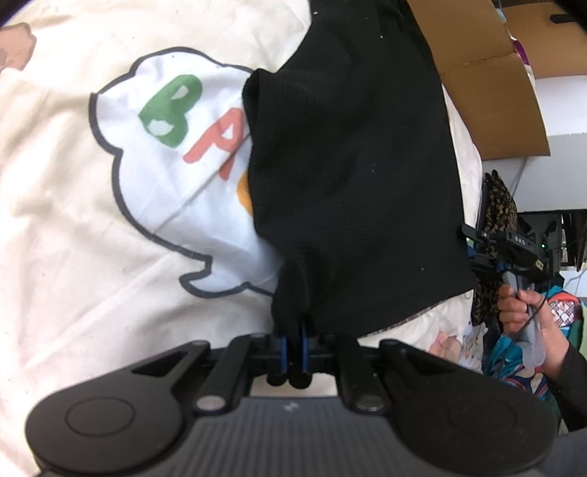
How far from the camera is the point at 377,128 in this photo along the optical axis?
20.8 cm

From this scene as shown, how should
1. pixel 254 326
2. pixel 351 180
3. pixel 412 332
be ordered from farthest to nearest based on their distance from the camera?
pixel 412 332 → pixel 351 180 → pixel 254 326

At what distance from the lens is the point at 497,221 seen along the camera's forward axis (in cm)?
40.0

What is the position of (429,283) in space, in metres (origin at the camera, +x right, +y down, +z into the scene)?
(0.144, 0.033, 0.258)

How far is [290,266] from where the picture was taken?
13.1 centimetres

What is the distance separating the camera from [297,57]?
0.159 m

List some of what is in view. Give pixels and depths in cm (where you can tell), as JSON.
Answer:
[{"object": "cream printed sheet", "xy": [73, 228]}, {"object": "black knit garment", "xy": [352, 176], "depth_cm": 18.4}]

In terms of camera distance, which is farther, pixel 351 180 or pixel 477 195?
pixel 477 195

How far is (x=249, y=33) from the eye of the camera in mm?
132

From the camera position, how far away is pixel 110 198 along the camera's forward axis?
0.095m

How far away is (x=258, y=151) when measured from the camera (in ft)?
0.437

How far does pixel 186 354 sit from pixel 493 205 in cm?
55.4

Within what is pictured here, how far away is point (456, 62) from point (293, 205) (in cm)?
56.1

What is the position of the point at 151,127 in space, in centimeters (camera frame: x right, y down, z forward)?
(-6.7, -5.9, 10.4)

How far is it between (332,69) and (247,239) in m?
0.150

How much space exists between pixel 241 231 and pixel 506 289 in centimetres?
41.0

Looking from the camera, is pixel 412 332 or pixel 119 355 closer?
pixel 119 355

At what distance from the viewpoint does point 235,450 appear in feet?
0.134
